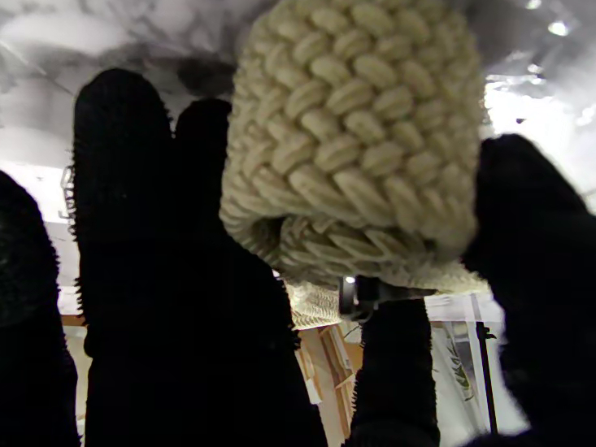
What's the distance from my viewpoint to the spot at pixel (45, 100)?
~8.3 centimetres.

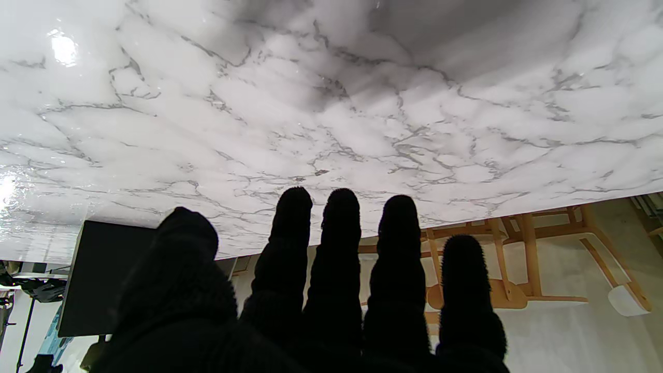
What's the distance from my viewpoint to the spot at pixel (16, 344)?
~237.1 centimetres.

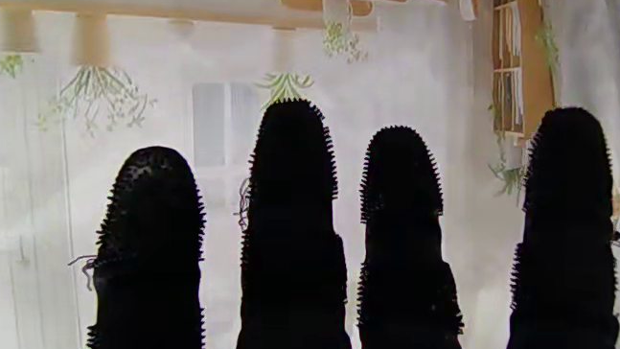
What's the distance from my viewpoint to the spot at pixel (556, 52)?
~109.0 centimetres.

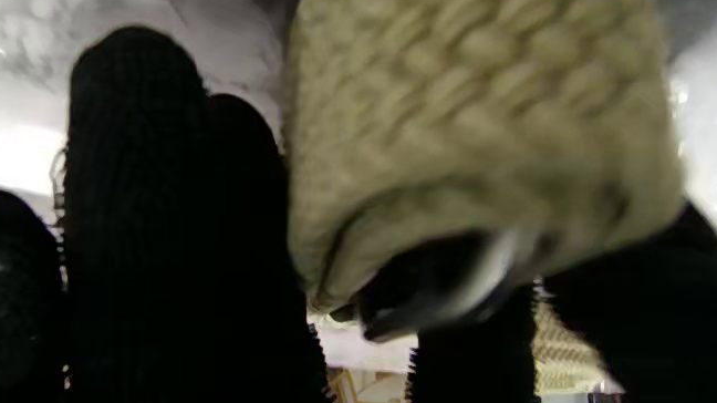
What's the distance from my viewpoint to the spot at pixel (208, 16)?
~8.8 centimetres.

